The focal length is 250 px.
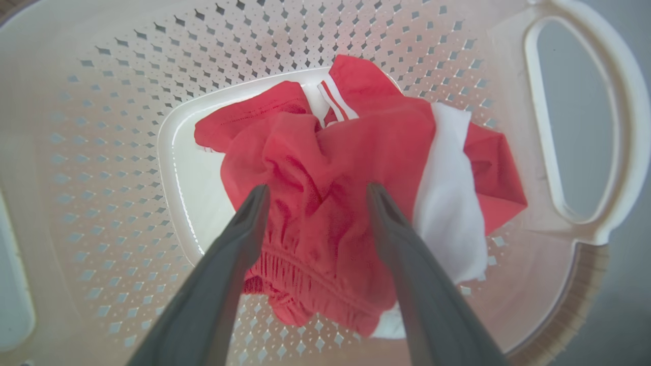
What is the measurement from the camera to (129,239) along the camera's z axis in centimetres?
18.7

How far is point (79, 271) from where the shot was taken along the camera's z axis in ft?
0.480

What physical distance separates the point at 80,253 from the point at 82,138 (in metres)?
0.074

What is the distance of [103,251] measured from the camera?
0.541ft

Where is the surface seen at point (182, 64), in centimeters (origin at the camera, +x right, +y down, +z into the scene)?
(-10.9, -8.7, 19.2)

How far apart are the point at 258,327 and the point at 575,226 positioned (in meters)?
0.212

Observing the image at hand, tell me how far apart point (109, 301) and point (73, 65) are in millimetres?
149

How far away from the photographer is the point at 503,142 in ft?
0.539

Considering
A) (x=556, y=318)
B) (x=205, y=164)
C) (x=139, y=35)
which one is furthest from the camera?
(x=205, y=164)

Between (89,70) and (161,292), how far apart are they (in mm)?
167

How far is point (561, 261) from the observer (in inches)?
5.23

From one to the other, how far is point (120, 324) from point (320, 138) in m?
0.176

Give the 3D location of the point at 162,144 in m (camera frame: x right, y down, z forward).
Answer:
(-0.146, -0.030, 0.226)

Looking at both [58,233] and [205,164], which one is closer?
[58,233]

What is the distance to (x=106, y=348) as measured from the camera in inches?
5.58

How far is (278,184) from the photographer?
0.128 metres

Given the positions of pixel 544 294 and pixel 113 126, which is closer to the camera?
pixel 544 294

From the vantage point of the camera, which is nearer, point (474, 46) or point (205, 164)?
point (474, 46)

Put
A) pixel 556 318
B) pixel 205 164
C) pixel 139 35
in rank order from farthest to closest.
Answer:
pixel 205 164 > pixel 139 35 > pixel 556 318

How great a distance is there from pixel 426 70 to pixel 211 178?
221mm

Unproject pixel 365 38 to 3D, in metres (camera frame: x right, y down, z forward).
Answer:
(0.036, -0.113, 0.204)

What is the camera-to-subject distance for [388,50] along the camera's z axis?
0.214 m

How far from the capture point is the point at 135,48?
0.524 feet
